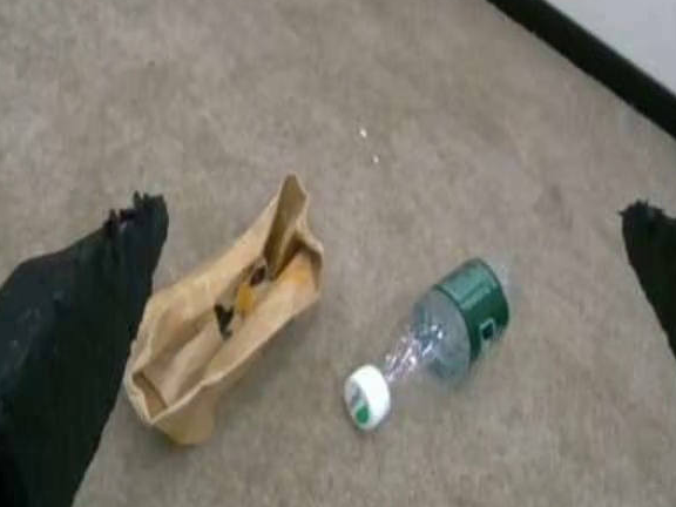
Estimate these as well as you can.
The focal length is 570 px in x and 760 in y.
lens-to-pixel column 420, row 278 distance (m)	0.541
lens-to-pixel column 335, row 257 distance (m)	0.514
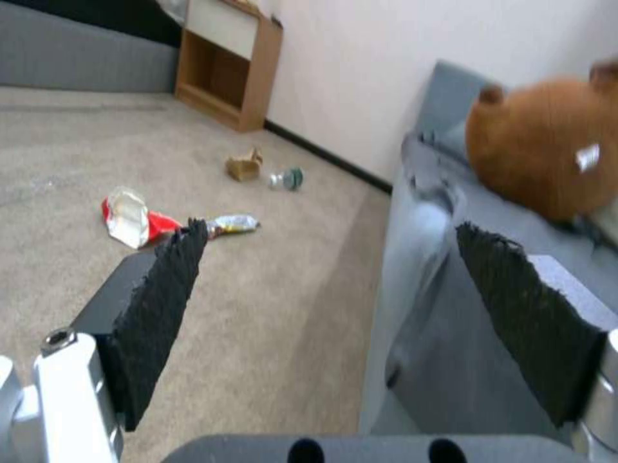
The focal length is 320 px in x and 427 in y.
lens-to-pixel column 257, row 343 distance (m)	0.572
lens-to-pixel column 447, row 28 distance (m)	1.569
